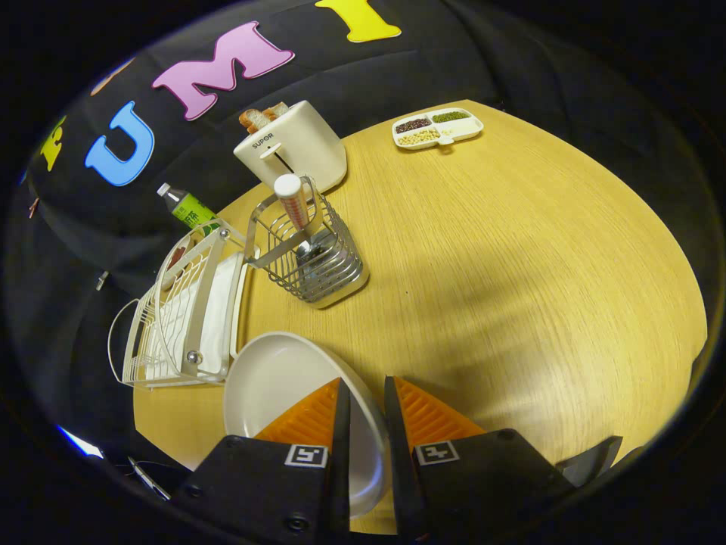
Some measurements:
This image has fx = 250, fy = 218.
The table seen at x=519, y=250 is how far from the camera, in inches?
7.1
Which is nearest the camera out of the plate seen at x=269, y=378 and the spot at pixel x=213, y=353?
plate seen at x=269, y=378
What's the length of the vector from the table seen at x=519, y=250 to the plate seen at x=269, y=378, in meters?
0.264
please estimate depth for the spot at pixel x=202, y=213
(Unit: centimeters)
43.6
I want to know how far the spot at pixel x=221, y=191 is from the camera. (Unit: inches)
25.5
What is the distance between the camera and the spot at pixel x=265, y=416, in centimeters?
18.6
